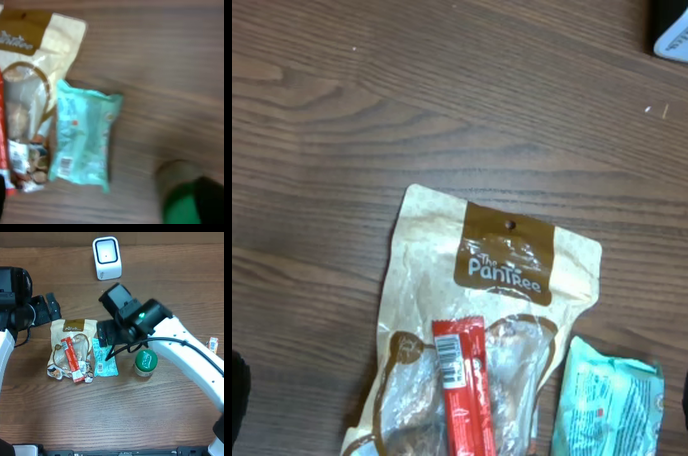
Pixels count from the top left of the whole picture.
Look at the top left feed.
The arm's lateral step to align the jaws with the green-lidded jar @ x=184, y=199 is 7.0cm to the right.
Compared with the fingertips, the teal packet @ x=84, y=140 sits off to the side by 2.0cm to the left.
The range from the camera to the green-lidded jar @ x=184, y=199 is 16.8cm.
